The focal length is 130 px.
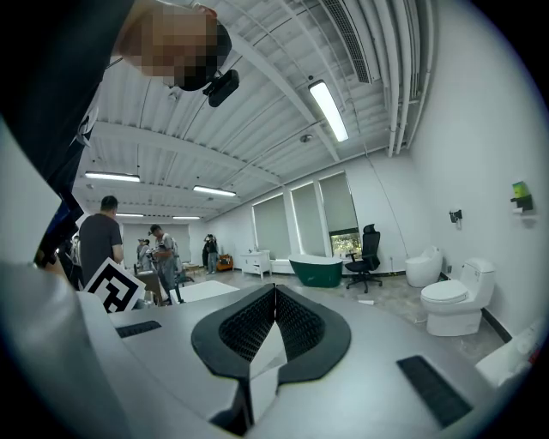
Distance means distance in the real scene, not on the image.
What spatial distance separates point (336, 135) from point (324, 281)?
8.463 feet

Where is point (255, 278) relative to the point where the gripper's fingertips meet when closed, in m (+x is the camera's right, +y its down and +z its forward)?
(-0.626, 1.674, 3.551)

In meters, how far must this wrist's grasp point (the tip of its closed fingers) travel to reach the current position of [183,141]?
2.47

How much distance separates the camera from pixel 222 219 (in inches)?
226.18

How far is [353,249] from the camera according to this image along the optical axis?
8.742ft

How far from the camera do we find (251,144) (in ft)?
6.87

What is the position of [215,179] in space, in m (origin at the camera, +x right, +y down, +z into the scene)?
(-1.549, -1.047, 3.053)

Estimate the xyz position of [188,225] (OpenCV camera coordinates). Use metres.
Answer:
(-3.883, 0.199, 5.072)

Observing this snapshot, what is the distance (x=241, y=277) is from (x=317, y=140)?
4.17m

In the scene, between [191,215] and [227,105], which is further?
[191,215]

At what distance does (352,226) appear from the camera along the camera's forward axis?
268.4cm

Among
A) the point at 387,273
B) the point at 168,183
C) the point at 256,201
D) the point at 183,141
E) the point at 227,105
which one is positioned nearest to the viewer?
the point at 227,105

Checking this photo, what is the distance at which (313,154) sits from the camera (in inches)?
102.12

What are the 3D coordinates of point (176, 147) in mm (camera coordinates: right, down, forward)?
(-1536, -1130, 1537)

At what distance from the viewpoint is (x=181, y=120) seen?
1.26m

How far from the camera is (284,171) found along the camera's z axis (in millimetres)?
3200

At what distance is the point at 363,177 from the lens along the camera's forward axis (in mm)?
2468

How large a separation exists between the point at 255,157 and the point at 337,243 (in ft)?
8.86

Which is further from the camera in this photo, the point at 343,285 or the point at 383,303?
the point at 343,285

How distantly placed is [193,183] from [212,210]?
237.9cm

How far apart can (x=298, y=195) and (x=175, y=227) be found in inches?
200.12

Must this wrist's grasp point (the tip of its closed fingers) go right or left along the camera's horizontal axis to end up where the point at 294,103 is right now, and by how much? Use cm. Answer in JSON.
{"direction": "right", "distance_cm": 22.3}

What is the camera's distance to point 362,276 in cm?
207.6

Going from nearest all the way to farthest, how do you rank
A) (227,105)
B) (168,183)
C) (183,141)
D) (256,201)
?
1. (227,105)
2. (183,141)
3. (168,183)
4. (256,201)

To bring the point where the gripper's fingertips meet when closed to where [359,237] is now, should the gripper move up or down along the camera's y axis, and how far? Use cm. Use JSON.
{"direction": "down", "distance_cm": 32.9}

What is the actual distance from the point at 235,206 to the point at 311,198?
9.898ft

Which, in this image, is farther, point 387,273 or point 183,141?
point 387,273
